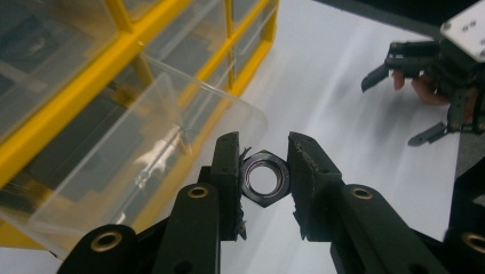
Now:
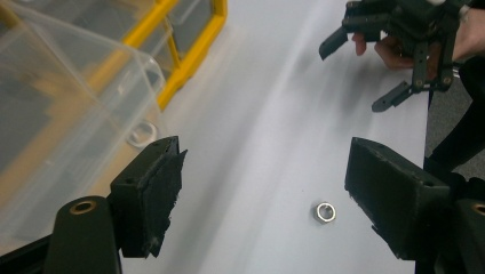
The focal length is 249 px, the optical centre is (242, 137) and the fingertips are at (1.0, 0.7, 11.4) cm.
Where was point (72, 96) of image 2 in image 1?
[160, 118]
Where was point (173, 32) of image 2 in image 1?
[235, 62]
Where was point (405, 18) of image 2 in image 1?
[447, 66]
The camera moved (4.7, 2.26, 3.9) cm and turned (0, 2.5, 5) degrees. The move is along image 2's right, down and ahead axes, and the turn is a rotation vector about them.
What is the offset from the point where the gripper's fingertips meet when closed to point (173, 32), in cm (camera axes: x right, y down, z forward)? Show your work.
Match in image 1: (235, 62)
Lens distortion: small
Corrected for the turn = (235, 62) rotated by (0, -2.5, -5) degrees = (218, 63)
Shift in x = 218 − 173 = 45 px
Pixels from centre = 218 − 242 = -24 px
Depth = (focal length × move right − pixels from centre × move ahead) / shift = (249 × 4.7 − (-24) × 3.9) / 45 = (1170.3 − (-93.6)) / 45 = 1263.9 / 45 = 28.1 cm
Right of the camera ≈ -7.9 cm
Down from the camera ≈ -11.9 cm
Offset = (right, down, depth) − fingertips = (-7.9, -11.9, 28.1) − (1.0, 0.7, 11.4) = (-8.9, -12.6, 16.7) cm
Would closing now pinch that exact spot? no
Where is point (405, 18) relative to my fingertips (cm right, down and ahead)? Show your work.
Match in image 1: (447, 66)
Lens distortion: small
Corrected for the turn = (447, 66) rotated by (0, -2.5, -5) degrees = (423, 52)
Shift in y = 52 − 18 = 34 px
Pixels from centre = 52 − 137 = -85 px
Depth = (focal length × move down − pixels from centre × move ahead) / shift = (249 × 2.26 − (-85) × 3.9) / 34 = (562.74 − (-331.5)) / 34 = 894.24 / 34 = 26.3 cm
Right of the camera ≈ 17.4 cm
Down from the camera ≈ -12.7 cm
Offset = (right, down, depth) − fingertips = (17.4, -12.7, 26.3) − (1.0, 0.7, 11.4) = (16.4, -13.4, 14.9) cm
Would closing now pinch that exact spot? no
